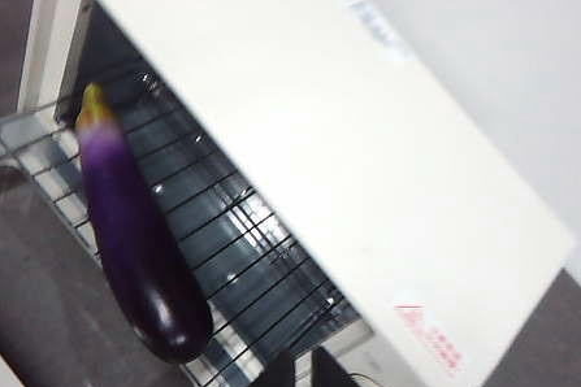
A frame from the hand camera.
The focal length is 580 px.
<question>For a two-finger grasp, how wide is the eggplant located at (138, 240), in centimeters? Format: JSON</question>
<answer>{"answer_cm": 4.4}</answer>
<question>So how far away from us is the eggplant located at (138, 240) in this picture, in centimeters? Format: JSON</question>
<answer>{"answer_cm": 35.7}</answer>
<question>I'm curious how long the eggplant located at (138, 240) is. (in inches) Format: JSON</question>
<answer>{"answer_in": 6.7}</answer>
